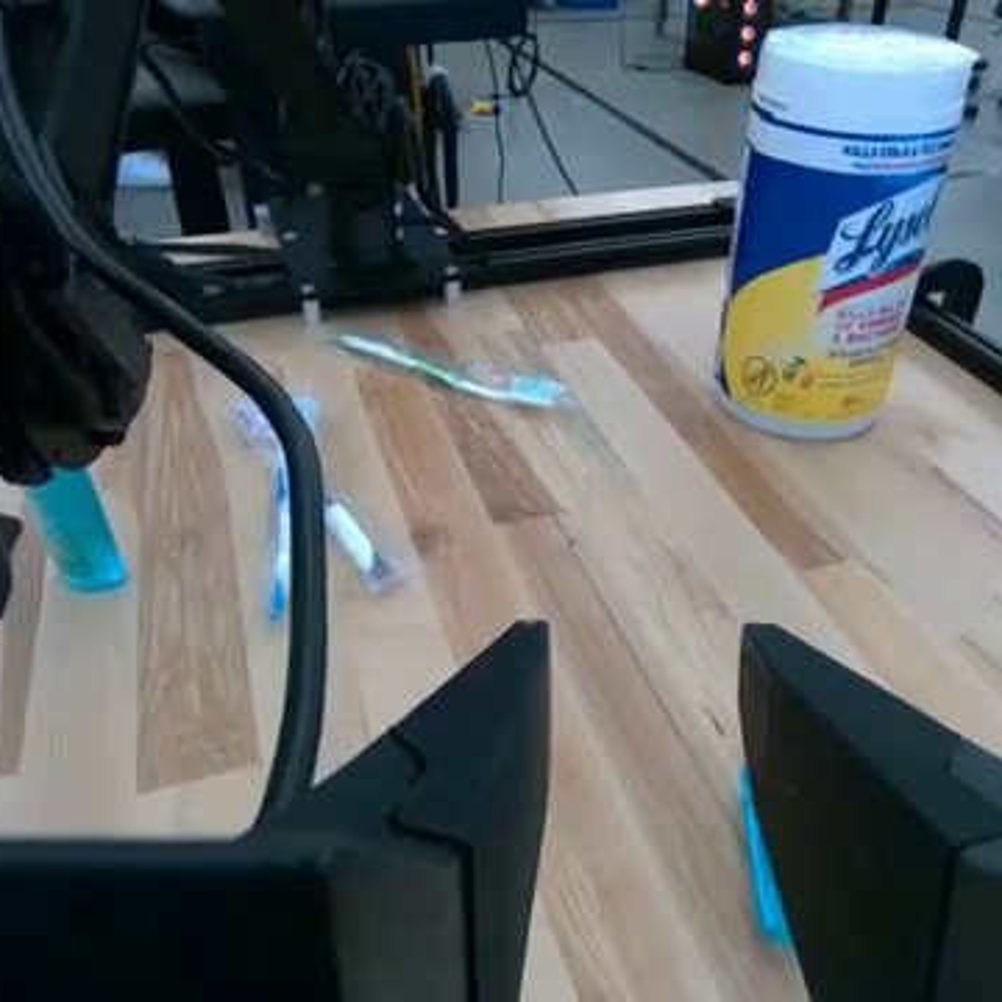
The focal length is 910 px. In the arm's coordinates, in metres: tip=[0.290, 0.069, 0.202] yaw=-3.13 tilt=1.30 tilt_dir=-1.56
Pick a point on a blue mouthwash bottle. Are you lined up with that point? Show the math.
Blue mouthwash bottle: pixel (82, 530)
Going straight down, the gripper lands: below the image
Offset right in the image ~ -0.231 m
Offset up in the image ~ 0.252 m
Image right, in the arm's axes = (cos(yaw), sin(yaw)) = (cos(-3.13), sin(-3.13)) = (-1.000, -0.012)
Image up, in the arm's axes = (-sin(yaw), cos(yaw)) = (0.012, -1.000)
Move = offset right * image right + offset up * image up = -0.231 * (-1.000, -0.012) + 0.252 * (0.012, -1.000) = (0.234, -0.249) m
New position = tip + move = (0.290, 0.069) + (0.234, -0.249) = (0.524, -0.180) m
Distance to move = sqrt(0.234**2 + (-0.249)**2) = 0.342 m
Lined up (within 0.02 m)? 0.342 >= 0.02, so no
